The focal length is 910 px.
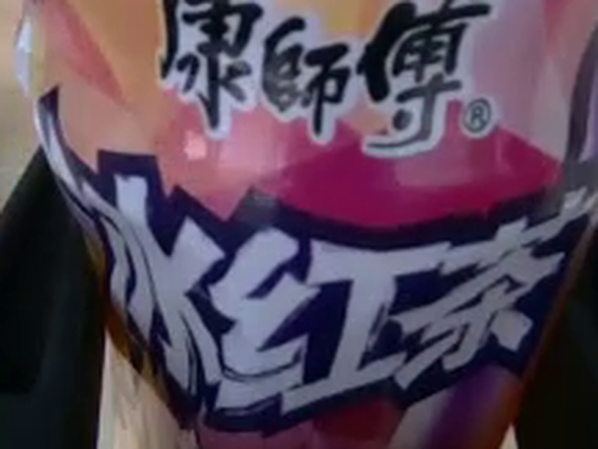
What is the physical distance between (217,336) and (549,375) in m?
0.035

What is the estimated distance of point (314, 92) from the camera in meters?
0.065

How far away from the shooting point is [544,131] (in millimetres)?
71

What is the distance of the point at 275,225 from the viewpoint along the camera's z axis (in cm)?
7.1

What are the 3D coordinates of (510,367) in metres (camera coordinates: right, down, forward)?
(0.019, 0.013, 0.087)

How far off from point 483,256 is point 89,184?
0.110 feet

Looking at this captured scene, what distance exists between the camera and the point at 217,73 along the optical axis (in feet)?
0.213

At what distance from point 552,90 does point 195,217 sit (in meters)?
0.029

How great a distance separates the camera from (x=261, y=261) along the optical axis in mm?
73

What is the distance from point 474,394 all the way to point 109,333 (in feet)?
0.121

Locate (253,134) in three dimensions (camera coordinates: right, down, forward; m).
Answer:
(-0.003, -0.007, 0.067)

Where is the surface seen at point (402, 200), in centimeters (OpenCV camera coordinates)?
(0.8, -0.2, 7.0)

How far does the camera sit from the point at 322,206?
70 millimetres

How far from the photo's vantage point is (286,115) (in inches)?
2.59

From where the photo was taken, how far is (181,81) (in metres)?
0.066

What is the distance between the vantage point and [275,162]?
0.223 feet

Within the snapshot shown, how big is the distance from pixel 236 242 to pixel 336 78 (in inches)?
0.64
